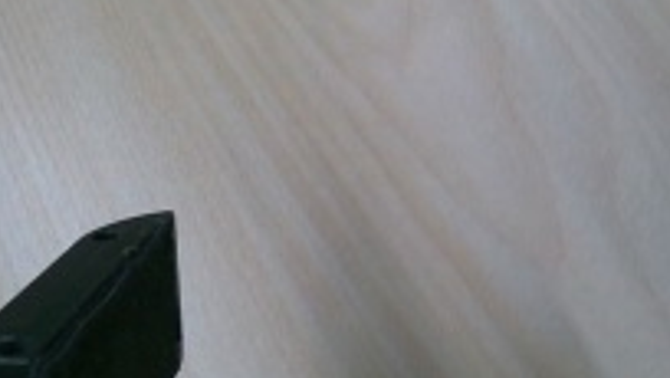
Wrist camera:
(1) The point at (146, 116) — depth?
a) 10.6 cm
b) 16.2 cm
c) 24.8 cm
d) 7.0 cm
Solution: b) 16.2 cm
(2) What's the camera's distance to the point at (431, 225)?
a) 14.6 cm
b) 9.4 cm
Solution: a) 14.6 cm
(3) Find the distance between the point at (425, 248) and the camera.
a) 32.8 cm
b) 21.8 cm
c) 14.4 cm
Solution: c) 14.4 cm
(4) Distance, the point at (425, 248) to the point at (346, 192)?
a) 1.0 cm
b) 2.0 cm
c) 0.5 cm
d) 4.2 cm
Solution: b) 2.0 cm
